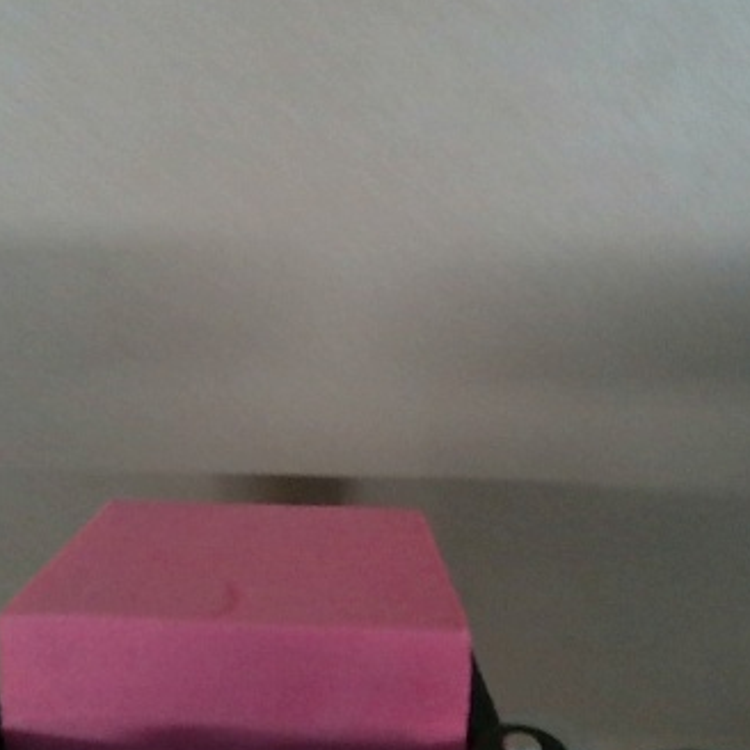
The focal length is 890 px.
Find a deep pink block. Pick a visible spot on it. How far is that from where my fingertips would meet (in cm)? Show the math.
Where the fingertips would meet: at (258, 685), depth ≈ 16.4 cm
Deep pink block: at (238, 677), depth ≈ 11.1 cm
Forward = object depth - fingertip depth = 11.1 - 16.4 = -5.3 cm
Right of the fingertips ≈ 0.1 cm
Down from the fingertips ≈ -2.1 cm
Distance = sqrt(forward^2 + right^2 + down^2) = sqrt((-5.3)^2 + 0.1^2 + (-2.1)^2) = 5.7 cm
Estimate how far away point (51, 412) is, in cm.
19.8
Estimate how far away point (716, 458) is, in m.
0.196
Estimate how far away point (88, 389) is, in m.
0.197
